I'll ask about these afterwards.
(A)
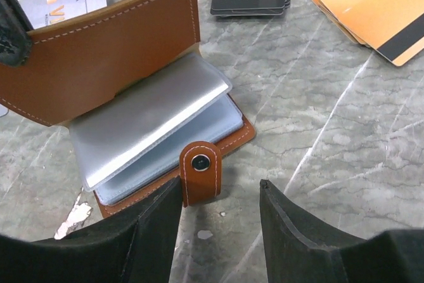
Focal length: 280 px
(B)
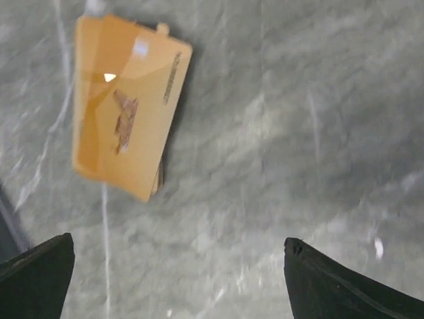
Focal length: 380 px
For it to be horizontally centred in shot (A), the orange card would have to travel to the left.
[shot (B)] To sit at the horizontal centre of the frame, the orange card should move right.
